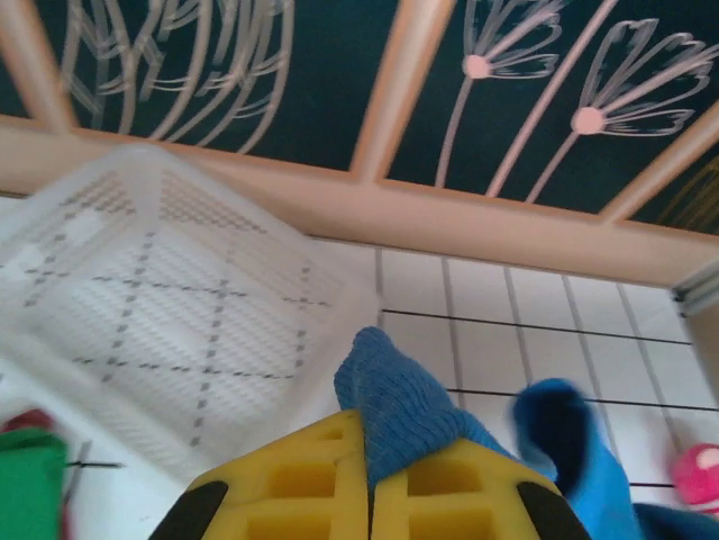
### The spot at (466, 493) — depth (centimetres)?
The spot at (466, 493) lies at roughly 6.2 cm from the camera.

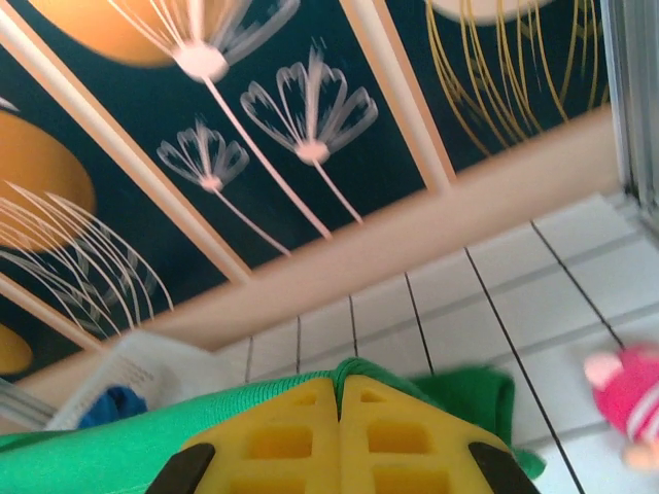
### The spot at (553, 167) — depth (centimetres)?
The spot at (553, 167) lies at roughly 56.8 cm from the camera.

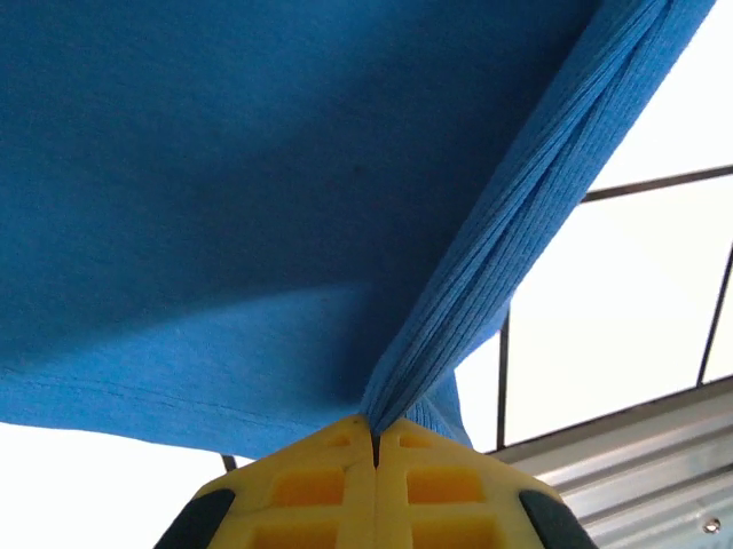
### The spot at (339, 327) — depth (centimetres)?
The spot at (339, 327) lies at roughly 13.6 cm from the camera.

